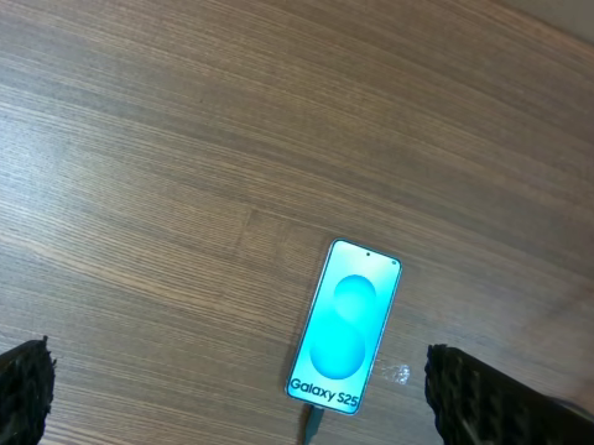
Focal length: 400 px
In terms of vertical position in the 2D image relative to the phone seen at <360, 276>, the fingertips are further down.
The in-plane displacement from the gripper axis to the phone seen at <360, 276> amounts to 10.3 cm to the right and 13.0 cm down.
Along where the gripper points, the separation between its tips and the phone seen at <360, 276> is 23.4 cm.
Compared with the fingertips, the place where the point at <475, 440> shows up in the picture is lower.
